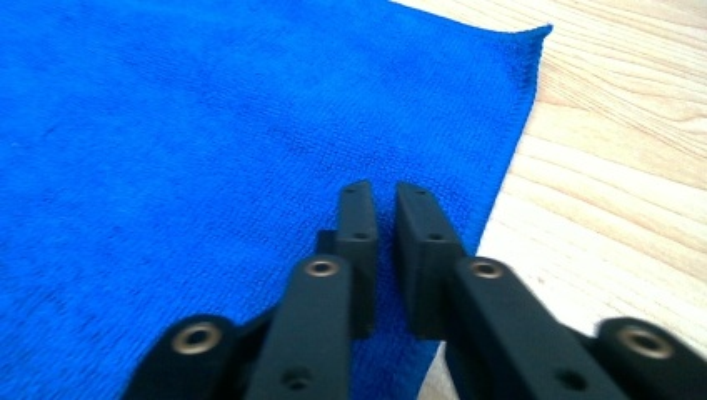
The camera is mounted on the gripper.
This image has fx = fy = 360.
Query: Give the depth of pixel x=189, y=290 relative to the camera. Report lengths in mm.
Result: Around 93 mm.
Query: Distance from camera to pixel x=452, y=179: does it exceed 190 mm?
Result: No.
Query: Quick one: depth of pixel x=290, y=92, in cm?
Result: Around 14 cm.
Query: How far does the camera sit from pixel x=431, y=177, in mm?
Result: Around 116 mm.
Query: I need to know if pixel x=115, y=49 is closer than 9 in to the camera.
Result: Yes.
